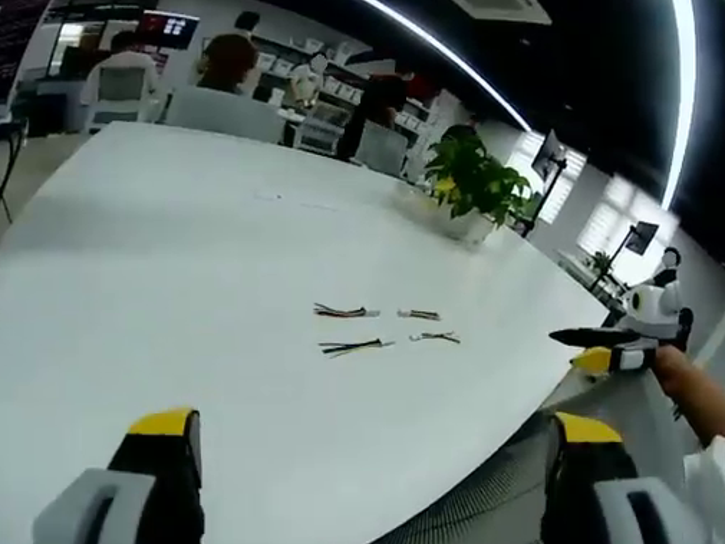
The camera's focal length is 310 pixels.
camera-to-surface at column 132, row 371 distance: 18.3 cm
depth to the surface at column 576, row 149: 394.4 cm
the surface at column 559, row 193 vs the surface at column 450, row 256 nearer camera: the surface at column 450, row 256
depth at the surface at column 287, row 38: 386.0 cm
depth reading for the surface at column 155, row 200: 40.6 cm
